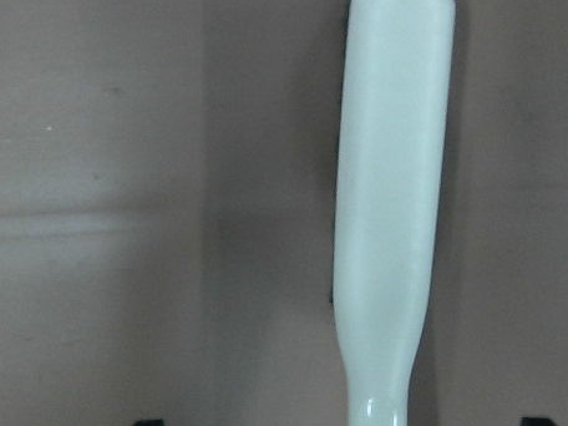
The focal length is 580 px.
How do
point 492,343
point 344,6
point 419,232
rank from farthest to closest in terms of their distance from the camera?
1. point 492,343
2. point 344,6
3. point 419,232

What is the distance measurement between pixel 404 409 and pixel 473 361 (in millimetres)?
74

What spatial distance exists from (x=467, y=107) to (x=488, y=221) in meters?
0.055

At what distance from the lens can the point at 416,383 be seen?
11.25 inches

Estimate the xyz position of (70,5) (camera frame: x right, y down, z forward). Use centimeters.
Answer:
(-9.6, -9.3, 26.4)

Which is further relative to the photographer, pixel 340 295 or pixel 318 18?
pixel 318 18

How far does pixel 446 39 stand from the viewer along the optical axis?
0.208 m

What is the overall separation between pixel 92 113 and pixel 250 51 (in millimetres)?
78

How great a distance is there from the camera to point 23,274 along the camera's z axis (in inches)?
11.04

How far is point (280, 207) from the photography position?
0.902 ft

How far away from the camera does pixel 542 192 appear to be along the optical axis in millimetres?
273

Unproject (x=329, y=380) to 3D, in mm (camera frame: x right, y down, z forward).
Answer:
(23, 84, 286)

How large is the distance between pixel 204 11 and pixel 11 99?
9.7cm

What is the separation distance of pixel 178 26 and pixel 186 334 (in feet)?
0.476

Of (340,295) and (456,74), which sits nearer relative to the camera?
(340,295)

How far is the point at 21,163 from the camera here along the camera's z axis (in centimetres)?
27.4

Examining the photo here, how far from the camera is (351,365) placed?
0.740ft

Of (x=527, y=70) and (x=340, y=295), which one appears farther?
(x=527, y=70)

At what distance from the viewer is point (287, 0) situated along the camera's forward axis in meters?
0.263

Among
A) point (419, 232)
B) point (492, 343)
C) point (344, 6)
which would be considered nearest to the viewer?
point (419, 232)

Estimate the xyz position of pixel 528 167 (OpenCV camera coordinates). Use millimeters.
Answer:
(116, -22, 271)

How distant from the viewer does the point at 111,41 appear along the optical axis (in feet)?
0.873

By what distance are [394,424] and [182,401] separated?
0.114m
